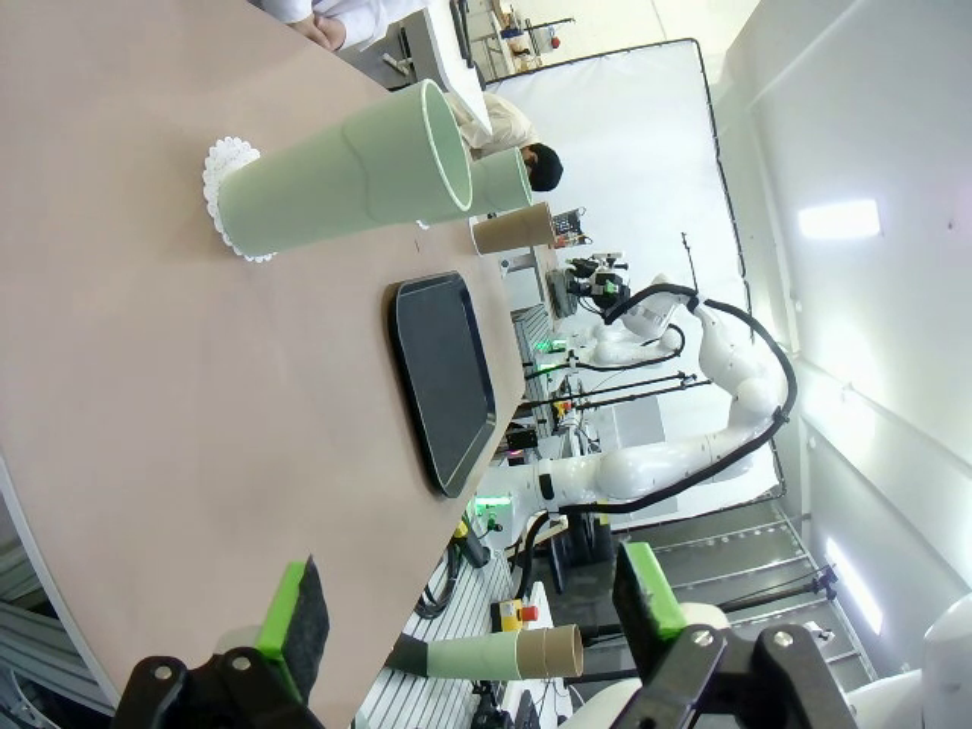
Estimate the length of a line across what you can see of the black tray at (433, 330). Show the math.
Physical size ≈ 27.5 cm
Edges: (421, 279), (469, 473)
Size in the image = √((469 - 421)² + (473 - 279)²) = 200 px
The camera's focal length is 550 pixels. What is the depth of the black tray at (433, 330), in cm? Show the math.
Depth = focal length × physical size / size in the image = 550 × 27.5 / 200 = 75.6 cm
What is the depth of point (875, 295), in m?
2.661
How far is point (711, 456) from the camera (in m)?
1.063
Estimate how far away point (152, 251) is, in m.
0.266
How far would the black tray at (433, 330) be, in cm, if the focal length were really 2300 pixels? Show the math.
Depth = focal length × physical size / size in the image = 2300 × 27.5 / 200 = 316.2 cm
